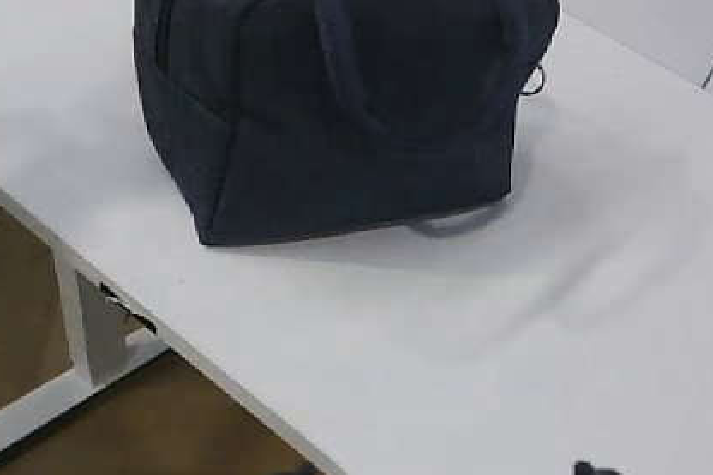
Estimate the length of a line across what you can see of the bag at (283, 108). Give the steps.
True size ≈ 23.2 cm
Edges: (143, 108), (515, 108)
Apparent size = 515 − 143 = 372 px
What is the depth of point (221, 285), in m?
0.513
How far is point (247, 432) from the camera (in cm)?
144.0
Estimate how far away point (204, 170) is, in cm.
49.2
